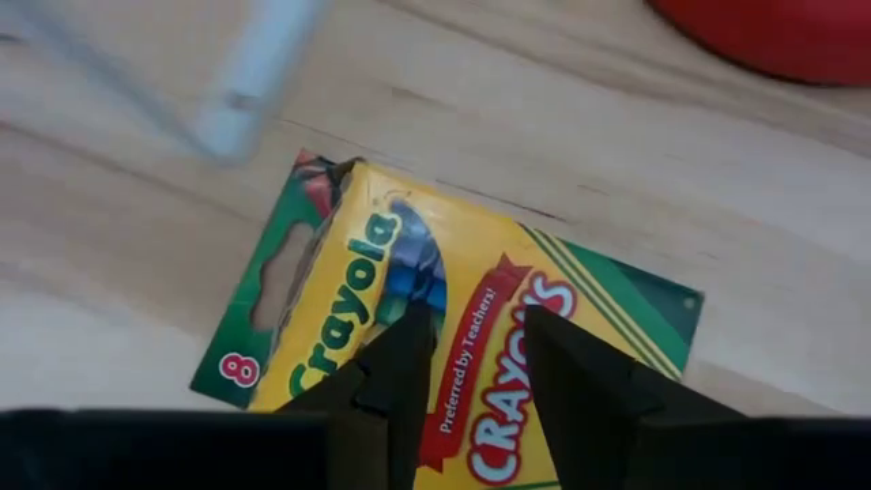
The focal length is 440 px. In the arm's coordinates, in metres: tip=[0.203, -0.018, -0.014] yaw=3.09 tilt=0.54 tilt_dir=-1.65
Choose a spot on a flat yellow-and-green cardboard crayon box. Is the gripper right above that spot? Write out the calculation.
Flat yellow-and-green cardboard crayon box: pixel (449, 327)
Spot straight below the gripper: (480, 321)
Offset right in the picture ≈ -0.007 m
Offset up in the picture ≈ -0.001 m
Picture right, in the arm's axes = (cos(yaw), sin(yaw)) = (cos(3.09), sin(3.09)) = (-0.999, 0.052)
Picture up, in the arm's axes = (-sin(yaw), cos(yaw)) = (-0.052, -0.999)
Move = offset right × picture right + offset up × picture up = -0.007 × (-0.999, 0.052) + (-0.001) × (-0.052, -0.999) = (0.007, 0.001) m
Goal = tip + move = (0.203, -0.018) + (0.007, 0.001) = (0.210, -0.017) m
Distance to move = √(0.007² + 0.001²) = 0.007 m
Lined up (within 0.02 m)? 0.007 < 0.02, so yes
